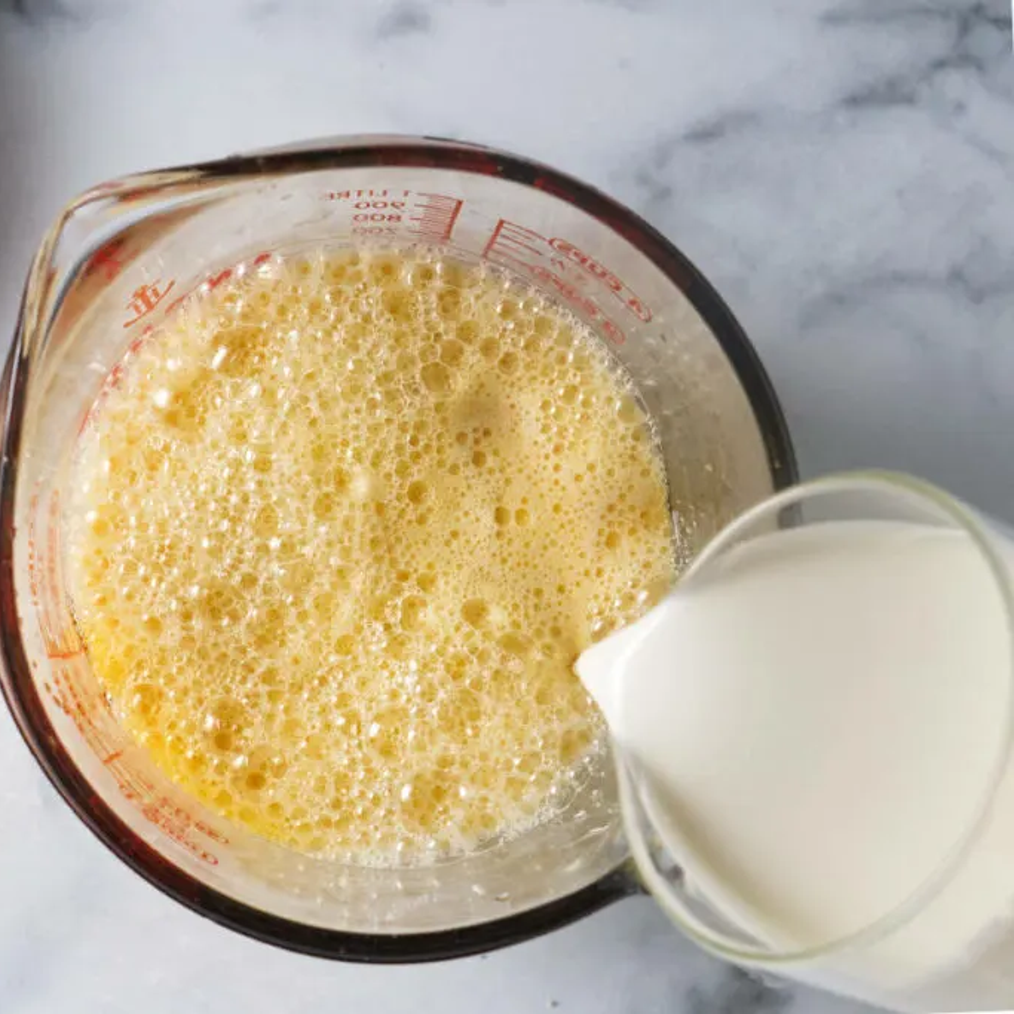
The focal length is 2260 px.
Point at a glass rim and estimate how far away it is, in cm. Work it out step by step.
Location: (6, 524)
Endpoints: (152, 884), (474, 147)
Apparent size = √((474 − 152)² + (884 − 147)²) = 804 px
Physical size ≈ 14.6 cm
Depth = focal length × physical size / apparent size = 2260 × 14.6 / 804 = 41.0 cm
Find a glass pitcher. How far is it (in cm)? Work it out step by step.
Location: (190, 259)
Endpoints: (208, 915), (452, 143)
Apparent size = √((452 − 208)² + (915 − 143)²) = 810 px
Physical size ≈ 15.3 cm
Depth = focal length × physical size / apparent size = 2260 × 15.3 / 810 = 42.7 cm
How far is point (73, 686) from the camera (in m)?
0.440
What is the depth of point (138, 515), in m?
0.447
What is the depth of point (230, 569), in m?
0.442
